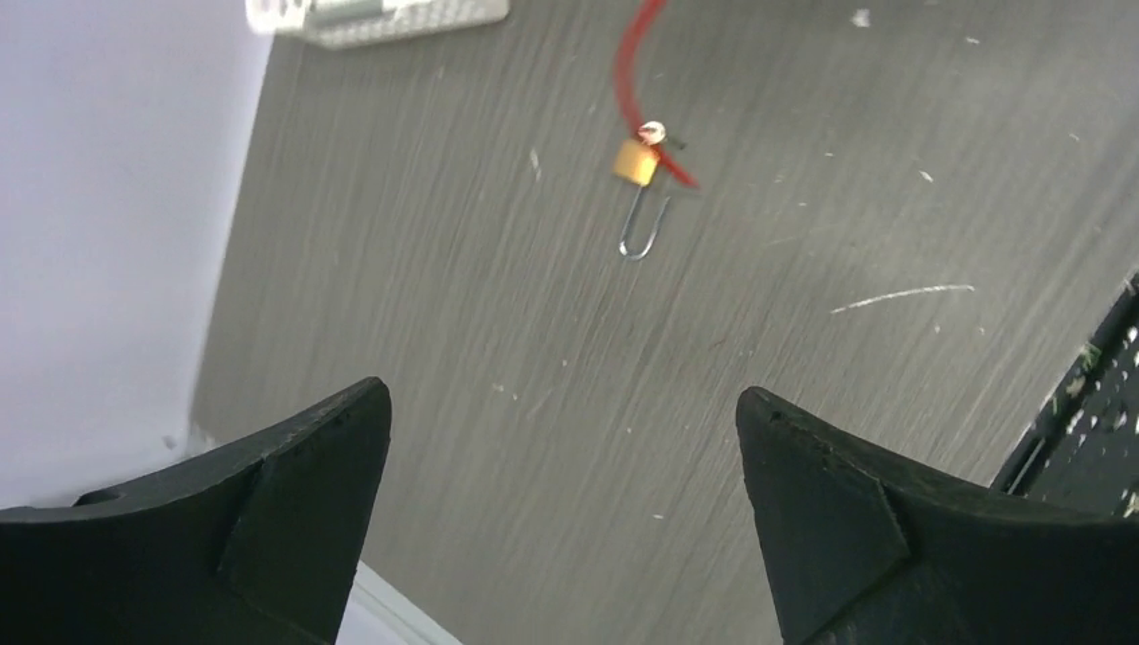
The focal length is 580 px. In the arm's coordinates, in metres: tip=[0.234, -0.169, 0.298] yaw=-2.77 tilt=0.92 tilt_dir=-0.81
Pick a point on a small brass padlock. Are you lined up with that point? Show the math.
Small brass padlock: pixel (634, 167)
Spot straight below the gripper: (745, 334)
Error right in the picture: about -0.075 m
Error up in the picture: about 0.118 m
Picture right, in the arm's axes = (cos(yaw), sin(yaw)) = (cos(-2.77), sin(-2.77)) = (-0.932, -0.363)
Picture up, in the arm's axes = (-sin(yaw), cos(yaw)) = (0.363, -0.932)
Move = error right * picture right + error up * picture up = -0.075 * (-0.932, -0.363) + 0.118 * (0.363, -0.932) = (0.113, -0.083) m
Goal = tip + move = (0.234, -0.169) + (0.113, -0.083) = (0.347, -0.252) m
Distance to move = sqrt(0.113^2 + (-0.083)^2) = 0.140 m
Lined up (within 0.02 m)? 0.140 >= 0.02, so no
